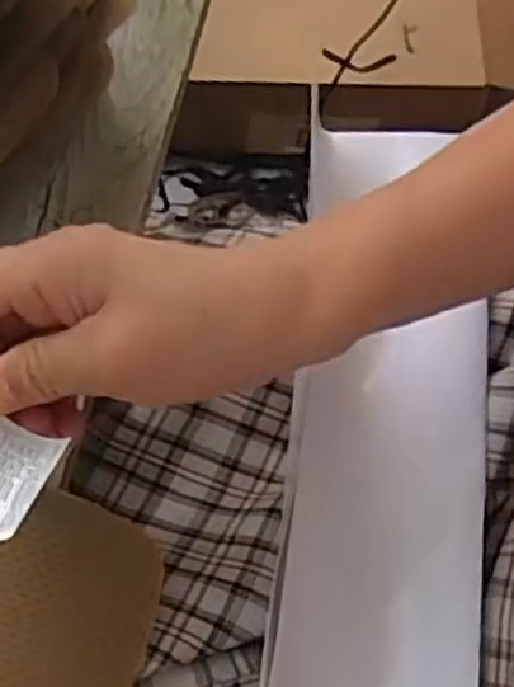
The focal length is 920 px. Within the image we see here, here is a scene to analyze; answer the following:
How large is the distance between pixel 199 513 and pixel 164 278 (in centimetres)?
15.4

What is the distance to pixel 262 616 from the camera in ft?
1.20

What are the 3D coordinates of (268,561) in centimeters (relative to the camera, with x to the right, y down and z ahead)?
(0.4, 9.1, 38.0)

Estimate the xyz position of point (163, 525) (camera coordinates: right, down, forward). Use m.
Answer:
(-0.043, 0.082, 0.405)

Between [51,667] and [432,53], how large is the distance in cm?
89.9

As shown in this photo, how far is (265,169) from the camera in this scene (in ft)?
3.60

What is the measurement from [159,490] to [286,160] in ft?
2.43

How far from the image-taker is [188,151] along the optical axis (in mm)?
1102

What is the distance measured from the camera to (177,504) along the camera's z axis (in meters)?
0.41

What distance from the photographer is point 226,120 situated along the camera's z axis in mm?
1061

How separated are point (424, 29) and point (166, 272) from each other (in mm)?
864

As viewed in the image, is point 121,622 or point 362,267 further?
point 121,622

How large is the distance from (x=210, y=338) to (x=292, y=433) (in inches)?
5.72

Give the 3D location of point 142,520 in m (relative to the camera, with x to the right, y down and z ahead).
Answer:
(-0.052, 0.080, 0.408)

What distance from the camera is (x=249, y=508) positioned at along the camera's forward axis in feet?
1.33

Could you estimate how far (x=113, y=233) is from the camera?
299 millimetres

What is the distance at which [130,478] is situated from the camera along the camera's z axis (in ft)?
1.37

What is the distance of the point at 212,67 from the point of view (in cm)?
102.6

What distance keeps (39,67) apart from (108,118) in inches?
4.01
